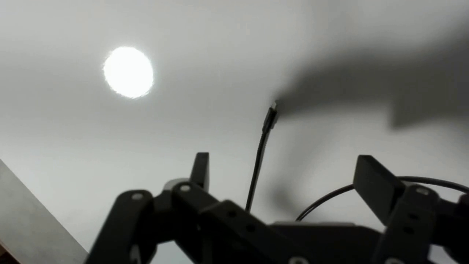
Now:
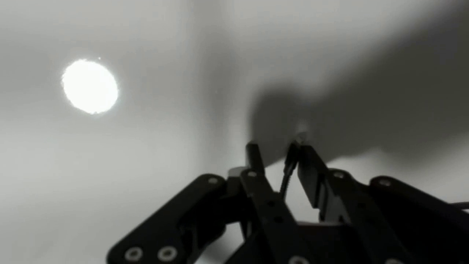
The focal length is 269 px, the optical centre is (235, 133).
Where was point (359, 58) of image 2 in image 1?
[322, 41]
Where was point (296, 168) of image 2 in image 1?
[271, 128]
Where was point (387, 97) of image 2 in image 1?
[345, 75]
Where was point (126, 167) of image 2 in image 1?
[143, 113]
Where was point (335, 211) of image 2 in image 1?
on the gripper
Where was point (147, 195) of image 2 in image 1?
[156, 138]
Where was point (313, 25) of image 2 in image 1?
[286, 13]
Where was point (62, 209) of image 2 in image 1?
[94, 141]
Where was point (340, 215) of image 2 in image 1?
on the gripper
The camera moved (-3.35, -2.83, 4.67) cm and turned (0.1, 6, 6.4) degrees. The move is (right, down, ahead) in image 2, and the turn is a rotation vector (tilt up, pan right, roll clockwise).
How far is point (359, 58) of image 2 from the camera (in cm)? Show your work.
Match in image 1: (322, 41)
Lens distortion: small
Without the rotation = (322, 41) rotated by (-0.1, -6, -6.4) degrees = (281, 37)
Disparity in x = 281 - 359 = -78 px
Pixels from centre = 281 - 235 = 46 px
Depth = (focal length * move right - pixels from centre * move ahead) / disparity = (269 * (-3.35) - 46 * 4.67) / (-78) = (-901.15 - 214.82) / (-78) = -1115.97 / (-78) = 14.3 cm
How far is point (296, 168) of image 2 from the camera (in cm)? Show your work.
Match in image 1: (271, 128)
Lens distortion: small
Without the rotation = (271, 128) rotated by (-0.1, -6, -6.4) degrees = (242, 126)
Disparity in x = 242 - 296 = -54 px
Pixels from centre = 242 - 235 = 7 px
Depth = (focal length * move right - pixels from centre * move ahead) / disparity = (269 * (-3.35) - 7 * 4.67) / (-54) = (-901.15 - 32.69) / (-54) = -933.84 / (-54) = 17.3 cm
